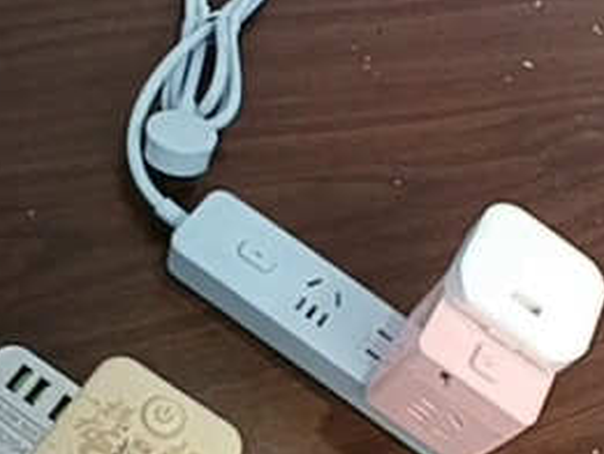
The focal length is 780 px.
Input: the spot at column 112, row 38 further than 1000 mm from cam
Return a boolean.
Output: False
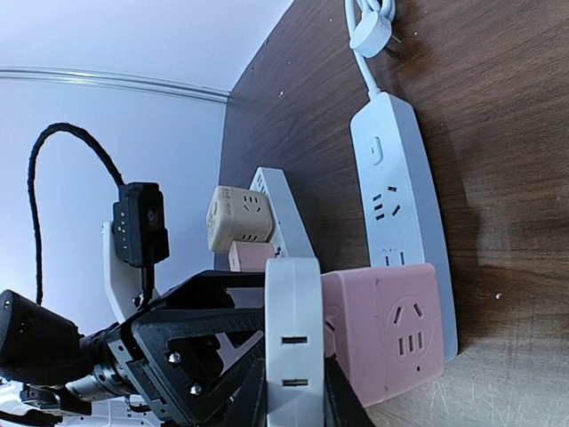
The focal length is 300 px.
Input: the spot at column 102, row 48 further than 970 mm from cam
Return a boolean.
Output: False
